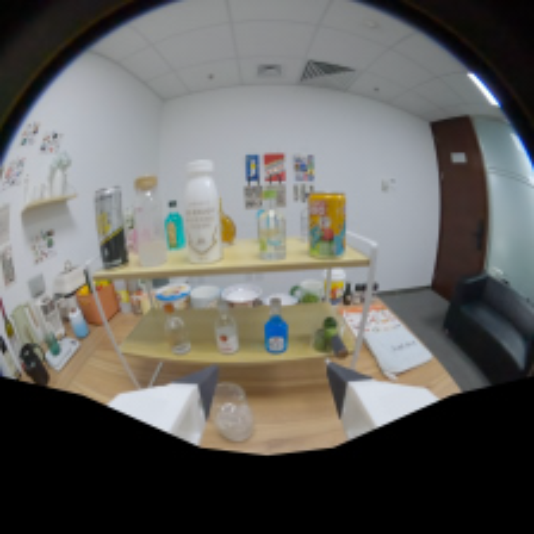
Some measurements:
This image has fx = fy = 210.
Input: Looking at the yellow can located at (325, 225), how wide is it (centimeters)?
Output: 5.0 centimeters wide.
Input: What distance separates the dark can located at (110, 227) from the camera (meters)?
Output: The depth is 0.266 meters.
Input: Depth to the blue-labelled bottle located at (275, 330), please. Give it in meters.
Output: That's 0.331 meters.
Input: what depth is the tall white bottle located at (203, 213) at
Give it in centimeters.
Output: 26.7 centimeters from the camera.
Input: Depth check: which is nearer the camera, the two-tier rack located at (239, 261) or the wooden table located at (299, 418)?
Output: It looks like the two-tier rack is nearer.
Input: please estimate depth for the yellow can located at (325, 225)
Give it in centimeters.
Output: Approximately 26.7 centimeters.
